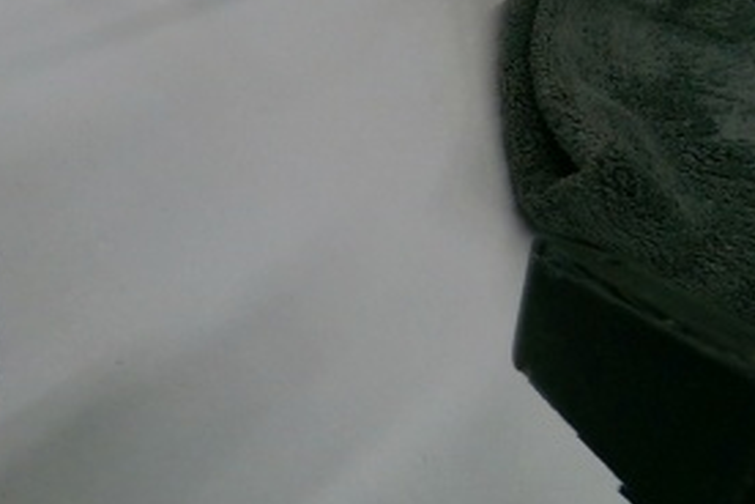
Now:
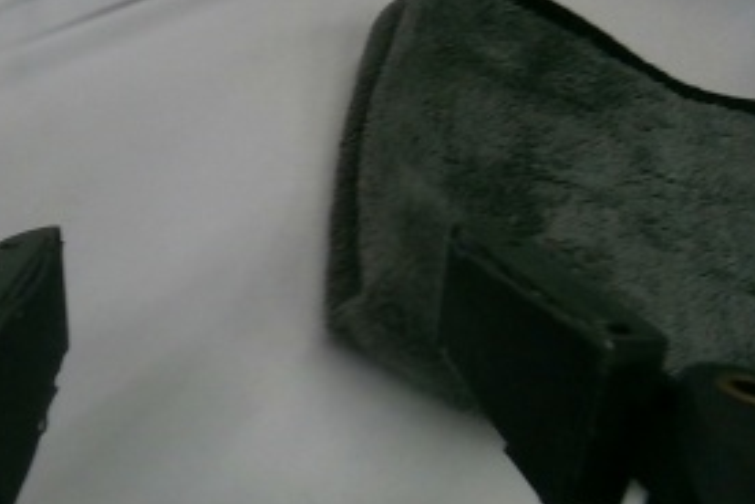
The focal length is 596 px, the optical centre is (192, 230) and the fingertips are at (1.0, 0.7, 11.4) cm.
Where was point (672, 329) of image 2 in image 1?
out of view
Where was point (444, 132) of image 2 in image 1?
[604, 55]
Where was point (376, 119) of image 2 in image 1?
[543, 41]
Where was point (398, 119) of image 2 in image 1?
[563, 41]
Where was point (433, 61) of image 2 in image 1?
out of view
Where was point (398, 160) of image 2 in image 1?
[572, 73]
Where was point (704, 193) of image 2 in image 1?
out of view
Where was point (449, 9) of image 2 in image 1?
out of view
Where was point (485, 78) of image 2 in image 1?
[633, 11]
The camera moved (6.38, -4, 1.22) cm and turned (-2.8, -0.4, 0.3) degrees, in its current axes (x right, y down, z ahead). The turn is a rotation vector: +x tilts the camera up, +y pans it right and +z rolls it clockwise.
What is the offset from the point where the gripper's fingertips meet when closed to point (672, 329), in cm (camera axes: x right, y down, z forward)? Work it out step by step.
In image 1: out of view, so can't triangulate
Estimated depth ~ 15.5 cm
Right of the camera = (x - centre x) * depth / focal length = (672 - 192) * 15.5 / 596 = 12.5 cm
Down from the camera = (y - centre y) * depth / focal length = (329 - 230) * 15.5 / 596 = 2.6 cm
From the fingertips = (right, down, depth) - fingertips = (12.5, 2.6, 15.5) - (1.0, 0.7, 11.4) = (11.5, 1.9, 4.1) cm
Would the fingertips close on that exact spot? no
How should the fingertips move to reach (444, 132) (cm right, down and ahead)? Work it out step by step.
In image 1: (604, 55)
Lens distortion: small
Corrected for the turn = (604, 55) rotated by (2.8, 0.4, -0.3) degrees = (616, 20)
Parallax in x = 616 - 444 = 172 px
Pixels from centre = 616 - 192 = 424 px
Depth = (focal length * move right - pixels from centre * move ahead) / parallax = (596 * 6.38 - 424 * 1.22) / 172 = (3802.48 - 517.28) / 172 = 3285.2 / 172 = 19.1 cm
Right of the camera = (x - centre x) * depth / focal length = (444 - 192) * 19.1 / 596 = 8.1 cm
Down from the camera = (y - centre y) * depth / focal length = (132 - 230) * 19.1 / 596 = -3.1 cm
From the fingertips = (right, down, depth) - fingertips = (8.1, -3.1, 19.1) - (1.0, 0.7, 11.4) = (7.1, -3.8, 7.7) cm
Would the fingertips close on that exact spot? no
